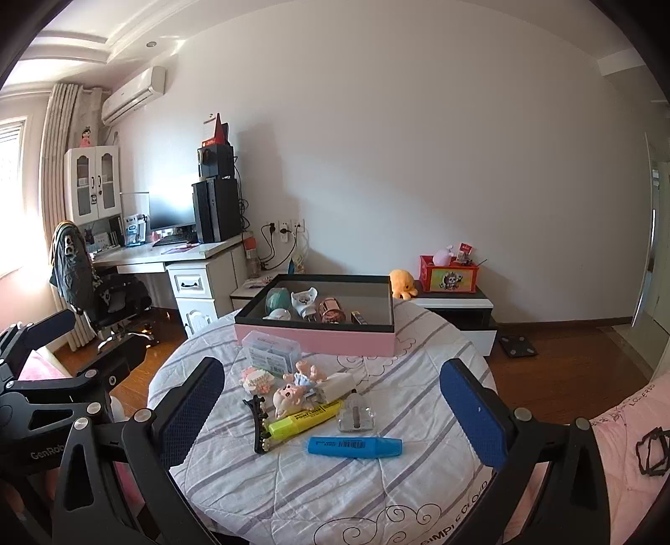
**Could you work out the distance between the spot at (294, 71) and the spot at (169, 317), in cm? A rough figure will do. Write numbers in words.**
Two hundred thirty-two centimetres.

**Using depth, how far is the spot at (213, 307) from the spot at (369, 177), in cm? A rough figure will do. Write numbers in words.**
One hundred eighteen centimetres.

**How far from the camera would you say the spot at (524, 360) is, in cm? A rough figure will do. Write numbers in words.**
One hundred twenty-nine centimetres.

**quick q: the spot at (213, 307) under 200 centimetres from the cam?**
Yes.

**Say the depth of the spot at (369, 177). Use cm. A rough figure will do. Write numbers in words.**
One hundred forty-six centimetres.

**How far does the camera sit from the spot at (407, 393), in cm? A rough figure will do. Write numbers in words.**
Thirty-three centimetres.

